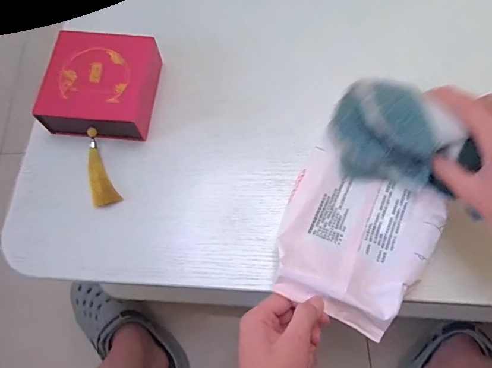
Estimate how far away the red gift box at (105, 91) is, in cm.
44.0
